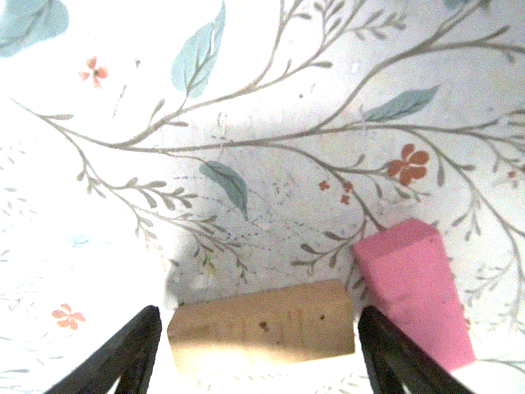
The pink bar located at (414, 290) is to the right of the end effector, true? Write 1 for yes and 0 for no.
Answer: 1
